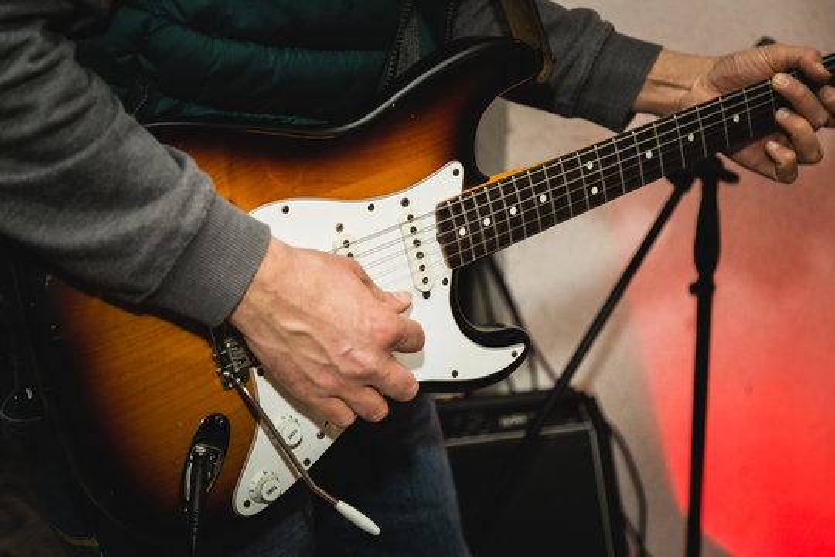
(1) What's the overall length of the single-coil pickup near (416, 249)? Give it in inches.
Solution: 2.9 inches
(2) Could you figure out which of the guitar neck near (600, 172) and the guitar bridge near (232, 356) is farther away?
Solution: the guitar neck
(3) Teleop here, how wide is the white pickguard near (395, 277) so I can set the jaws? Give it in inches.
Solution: 9.6 inches
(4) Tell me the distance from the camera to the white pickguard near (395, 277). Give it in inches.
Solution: 26.3 inches
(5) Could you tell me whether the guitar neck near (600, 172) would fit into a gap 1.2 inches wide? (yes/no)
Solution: no
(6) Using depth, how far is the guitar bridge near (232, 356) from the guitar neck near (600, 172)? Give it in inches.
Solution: 15.1 inches
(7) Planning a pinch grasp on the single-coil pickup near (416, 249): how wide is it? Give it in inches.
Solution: 0.8 inches
